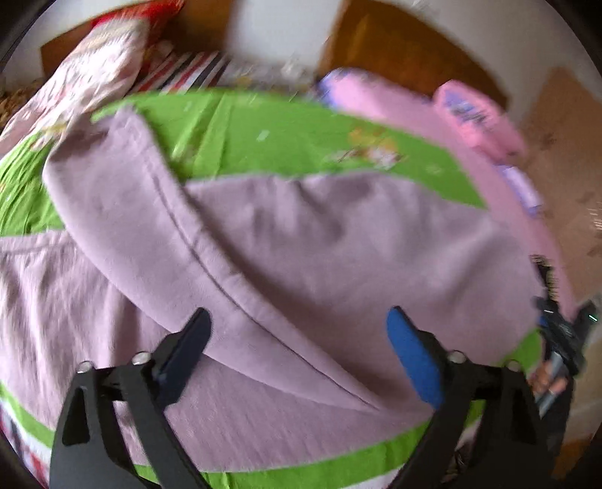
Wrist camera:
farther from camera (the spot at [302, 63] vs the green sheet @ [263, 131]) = spot at [302, 63]
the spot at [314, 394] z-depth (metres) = 0.157
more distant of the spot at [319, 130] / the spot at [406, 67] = spot at [406, 67]
